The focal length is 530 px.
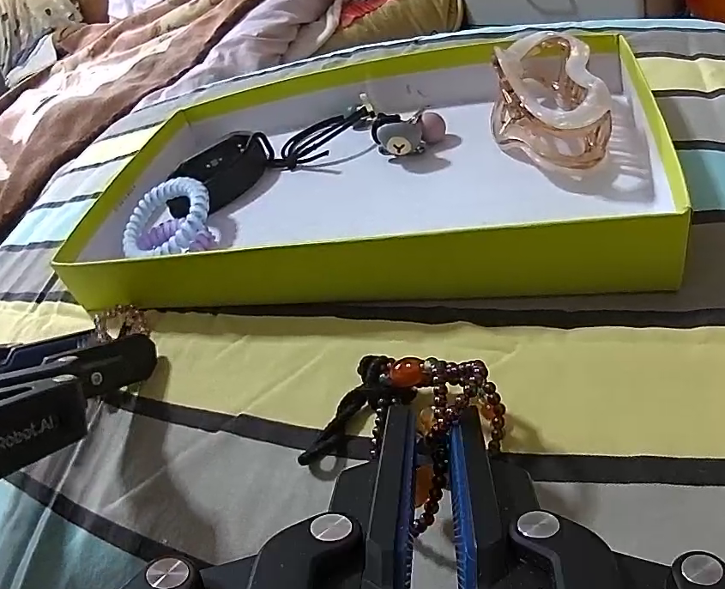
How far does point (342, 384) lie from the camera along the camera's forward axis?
172mm

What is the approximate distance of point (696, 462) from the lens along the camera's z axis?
0.11 meters

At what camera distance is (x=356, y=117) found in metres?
0.28

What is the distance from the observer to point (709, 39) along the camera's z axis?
0.26 metres

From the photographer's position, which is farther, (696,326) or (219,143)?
(219,143)

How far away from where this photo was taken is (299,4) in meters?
0.83

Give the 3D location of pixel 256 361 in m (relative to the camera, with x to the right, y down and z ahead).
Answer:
(-0.040, 0.024, 0.192)

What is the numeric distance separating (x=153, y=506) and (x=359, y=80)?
24.0cm

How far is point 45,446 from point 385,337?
0.378 ft

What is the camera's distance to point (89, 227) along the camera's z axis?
0.862 feet

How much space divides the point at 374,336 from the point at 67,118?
0.81 m

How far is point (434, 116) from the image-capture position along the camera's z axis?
0.798ft

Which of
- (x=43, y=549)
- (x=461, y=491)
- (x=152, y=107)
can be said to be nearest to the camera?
(x=461, y=491)

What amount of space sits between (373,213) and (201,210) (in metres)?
0.08

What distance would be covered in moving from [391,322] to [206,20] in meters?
1.02

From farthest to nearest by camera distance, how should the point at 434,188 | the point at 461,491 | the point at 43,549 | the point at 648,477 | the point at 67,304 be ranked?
1. the point at 67,304
2. the point at 434,188
3. the point at 43,549
4. the point at 648,477
5. the point at 461,491

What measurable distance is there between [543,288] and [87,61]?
175.3 centimetres

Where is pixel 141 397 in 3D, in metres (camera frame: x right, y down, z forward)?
(-0.091, 0.041, 0.199)

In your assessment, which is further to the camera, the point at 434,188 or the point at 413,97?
the point at 413,97

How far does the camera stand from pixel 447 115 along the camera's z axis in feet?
0.88

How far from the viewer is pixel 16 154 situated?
33.76 inches

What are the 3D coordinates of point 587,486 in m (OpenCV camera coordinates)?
(0.057, 0.050, 0.121)

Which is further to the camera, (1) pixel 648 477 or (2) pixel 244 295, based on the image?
(2) pixel 244 295
